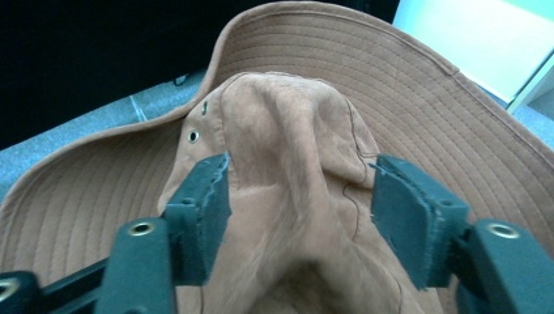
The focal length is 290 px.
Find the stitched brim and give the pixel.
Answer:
(417, 98)

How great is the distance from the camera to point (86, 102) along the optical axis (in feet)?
3.972

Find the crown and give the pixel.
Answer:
[294,157]

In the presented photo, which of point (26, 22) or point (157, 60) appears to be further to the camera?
point (157, 60)

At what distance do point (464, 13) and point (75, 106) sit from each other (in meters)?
1.679

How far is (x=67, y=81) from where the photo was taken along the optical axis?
109.9 cm

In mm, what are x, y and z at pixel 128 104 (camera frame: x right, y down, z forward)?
(-791, -282, 1514)

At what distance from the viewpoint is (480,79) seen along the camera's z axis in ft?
4.082

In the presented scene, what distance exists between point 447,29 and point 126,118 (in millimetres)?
1585

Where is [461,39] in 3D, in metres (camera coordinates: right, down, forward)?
(0.805, -0.507, 1.224)

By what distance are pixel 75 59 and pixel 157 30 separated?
323 mm

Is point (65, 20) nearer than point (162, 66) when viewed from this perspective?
Yes

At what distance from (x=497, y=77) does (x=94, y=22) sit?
1.603 meters

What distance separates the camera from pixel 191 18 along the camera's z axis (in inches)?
47.03

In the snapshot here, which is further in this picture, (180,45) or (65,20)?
(180,45)

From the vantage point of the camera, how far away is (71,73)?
1.086 m

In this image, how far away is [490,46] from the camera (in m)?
1.157

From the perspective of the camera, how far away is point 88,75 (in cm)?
112.8

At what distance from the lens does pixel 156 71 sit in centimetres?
129.3
